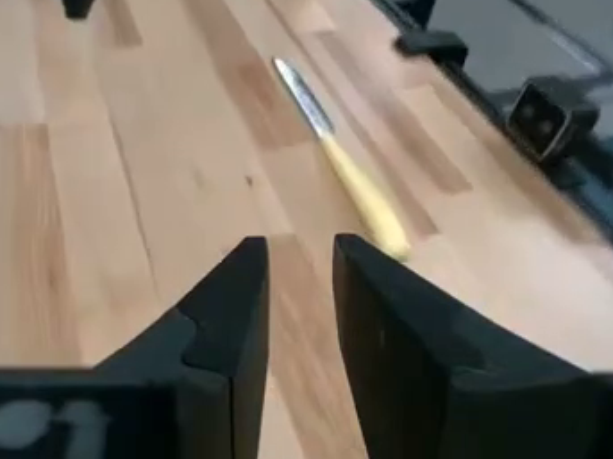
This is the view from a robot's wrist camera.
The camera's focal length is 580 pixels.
How far ahead of the fingertips is the handle at 379,216, measured along the gripper's pointing direction? No need to be exact. Use a full sentence. Answer: Counting only the direction the gripper points, the handle at 379,216 is ahead of the jaw tips by 225 mm.
does the gripper need to shift right to line up with the handle at 379,216
Return a boolean. Answer: True
